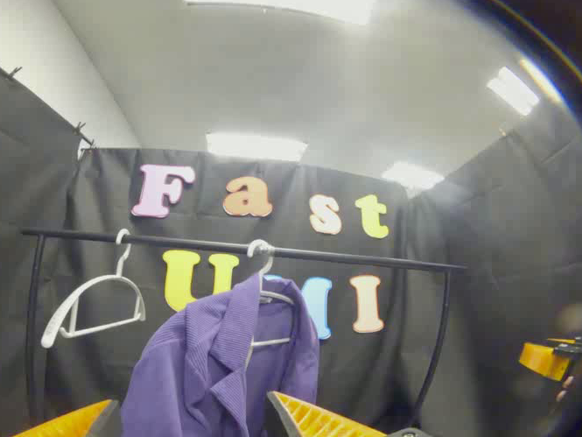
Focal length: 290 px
Input: How far is the thin black metal rail at (x=236, y=248) from where the picture was taken? A rough figure will do.
Output: 0.5 metres
Input: Find the depth of the purple ribbed cloth jacket at (x=201, y=395). A rough figure will do.
Output: 0.3 metres
Input: camera to point (x=101, y=141) distance pls
A rough figure will do.
Output: 2.1 metres
Input: From this vantage point, how far off is point (x=38, y=175)? A rough figure will do.
Output: 0.9 metres
Input: In terms of distance to the camera, which is greater: point (x=134, y=423) or point (x=361, y=139)?
Output: point (x=361, y=139)
Input: What's the depth of point (x=237, y=109) in this frame? A rough figure will do.
Output: 3.0 metres
Input: Find the depth of point (x=194, y=197). A rough figure will do.
Output: 1.4 metres
Input: Report the depth value at point (x=268, y=78). A rough figure will do.
Output: 2.5 metres
